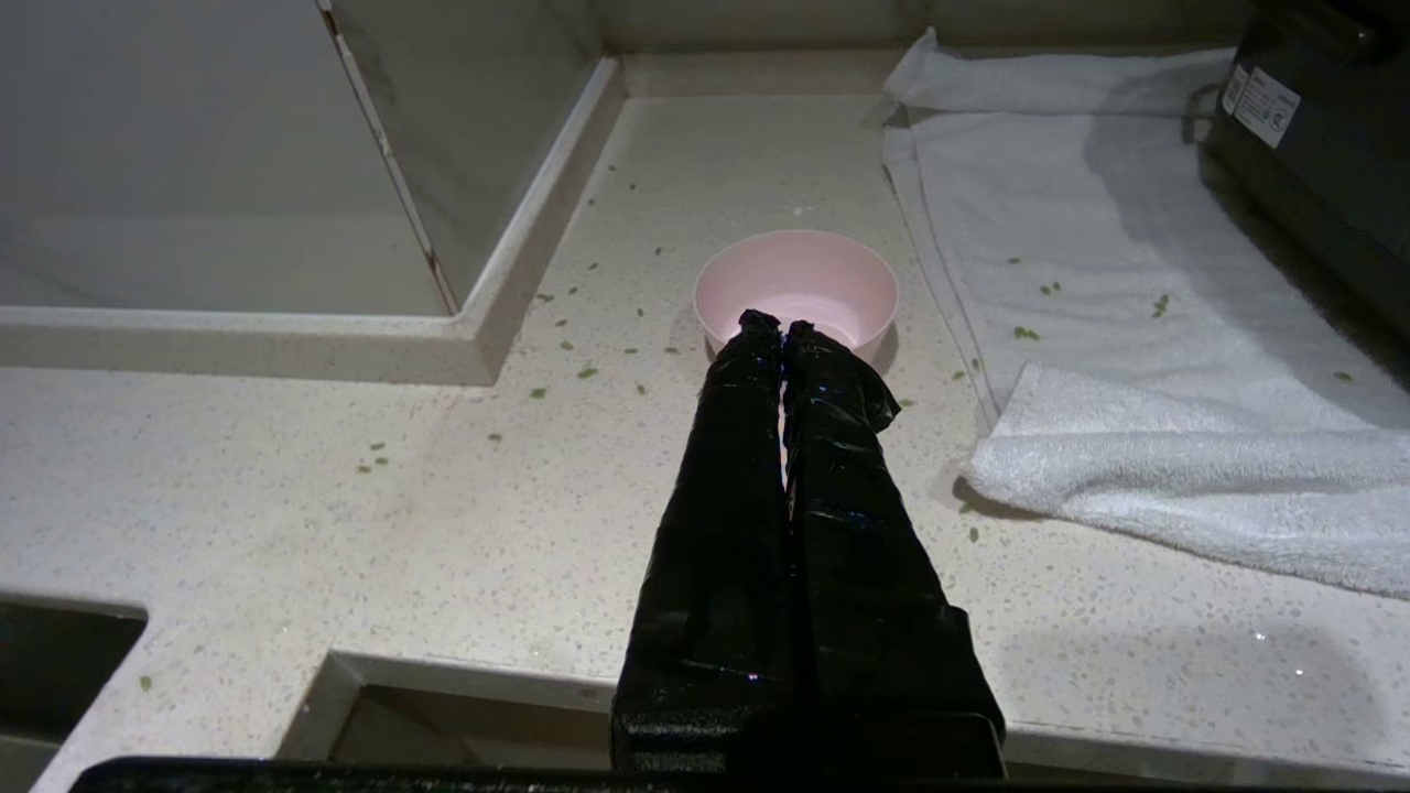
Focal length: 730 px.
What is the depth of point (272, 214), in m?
0.382
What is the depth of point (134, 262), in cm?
42.7
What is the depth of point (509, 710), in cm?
34.2
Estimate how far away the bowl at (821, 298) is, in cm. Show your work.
Physical span ≈ 11.9 cm
Opposite edges: (694, 288), (898, 305)
Apparent span = √((898 - 694)² + (305 - 288)²) = 205 px
Distance from the camera = focal length × physical span / apparent span = 730 × 11.9 / 205 = 42.4 cm
